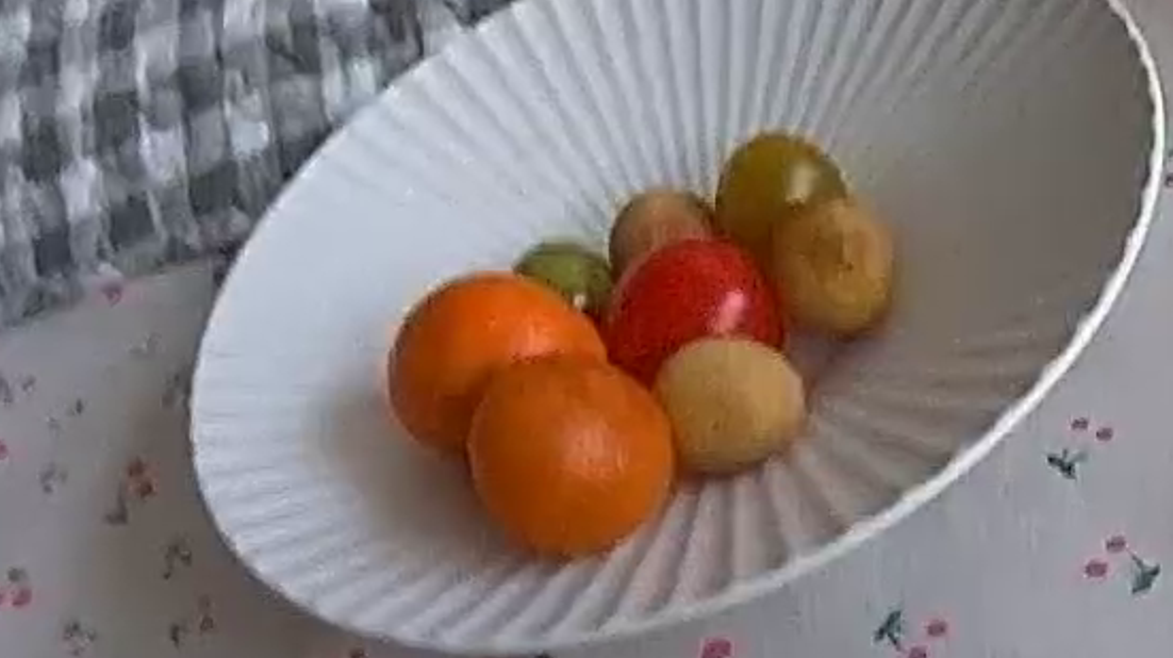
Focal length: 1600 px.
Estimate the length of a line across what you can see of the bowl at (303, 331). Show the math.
True span ≈ 21.1 cm
Edge pixels: (216, 527), (1142, 33)
Span in the image = sqrt((1142 - 216)^2 + (527 - 33)^2) = 1050 px
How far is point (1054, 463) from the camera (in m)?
0.297
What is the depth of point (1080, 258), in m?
0.279
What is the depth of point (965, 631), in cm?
28.0
